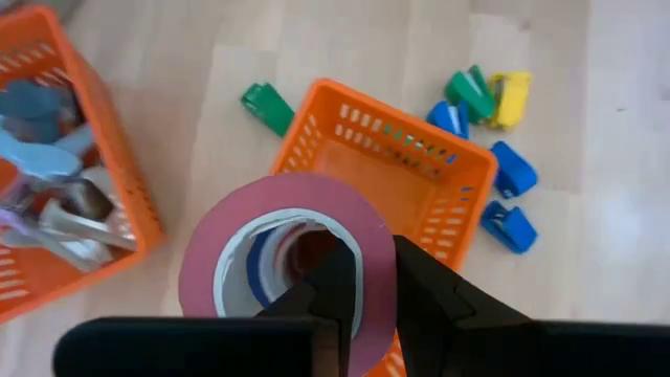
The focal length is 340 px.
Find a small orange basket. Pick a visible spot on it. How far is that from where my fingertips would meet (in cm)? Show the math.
Where the fingertips would meet: at (369, 251), depth ≈ 11.0 cm
Small orange basket: at (420, 172), depth ≈ 23.3 cm
Ahead = object depth − fingertip depth = 23.3 − 11.0 = 12.3 cm
Right of the fingertips ≈ 4.7 cm
Down from the fingertips ≈ -3.3 cm
Total distance = √(ahead² + right² + down²) = √(12.3² + 4.7² + (-3.3)²) = 13.6 cm
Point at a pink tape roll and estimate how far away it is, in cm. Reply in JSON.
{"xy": [308, 192], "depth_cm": 9.5}
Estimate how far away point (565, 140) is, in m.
0.251
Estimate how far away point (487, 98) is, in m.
0.234
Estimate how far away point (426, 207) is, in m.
0.238
